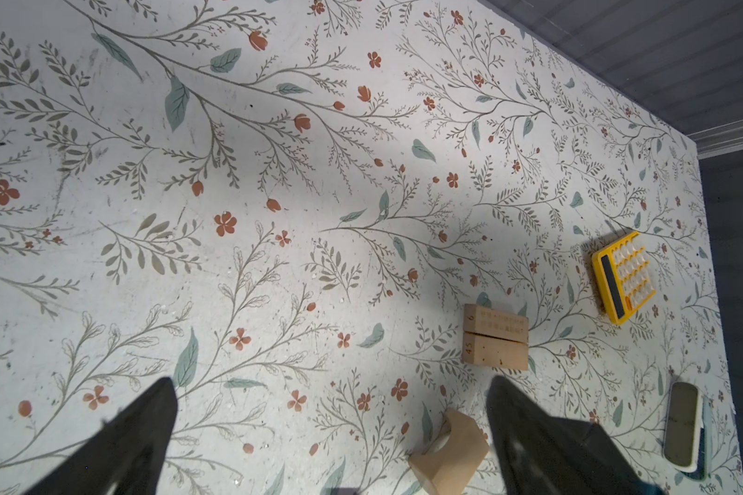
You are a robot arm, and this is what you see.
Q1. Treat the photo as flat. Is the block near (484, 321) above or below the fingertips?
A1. Above.

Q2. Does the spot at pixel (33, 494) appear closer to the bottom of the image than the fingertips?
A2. Yes.

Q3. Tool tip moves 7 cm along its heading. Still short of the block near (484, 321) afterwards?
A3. Yes.

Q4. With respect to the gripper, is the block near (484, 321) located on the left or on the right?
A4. Right.

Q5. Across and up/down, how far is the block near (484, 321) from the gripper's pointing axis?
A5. Right by 15.2 cm, down by 13.5 cm.

